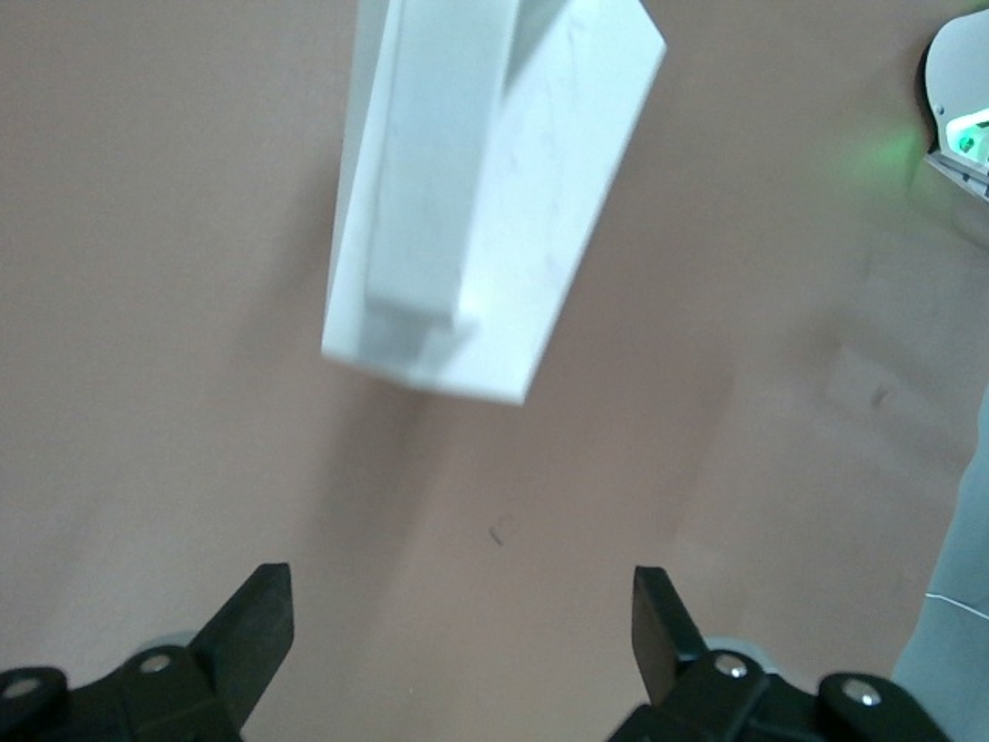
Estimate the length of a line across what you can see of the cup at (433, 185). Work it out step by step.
Physical size ~ 10.6 cm
Endpoints: (340, 176), (603, 204)
Apparent size = sqrt((603 - 340)**2 + (204 - 176)**2) = 264 px
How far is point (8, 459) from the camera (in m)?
0.424
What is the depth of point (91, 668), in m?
0.442
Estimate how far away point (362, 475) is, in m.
0.498
